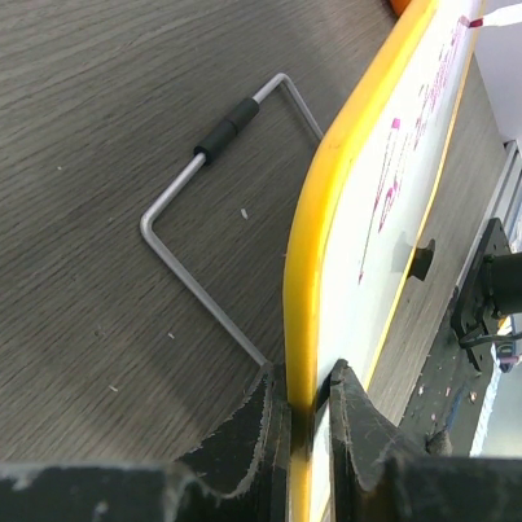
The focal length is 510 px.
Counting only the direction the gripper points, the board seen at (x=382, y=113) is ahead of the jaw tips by 0.7 centimeters.
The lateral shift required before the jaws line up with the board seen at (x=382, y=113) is 1.5 centimeters right.
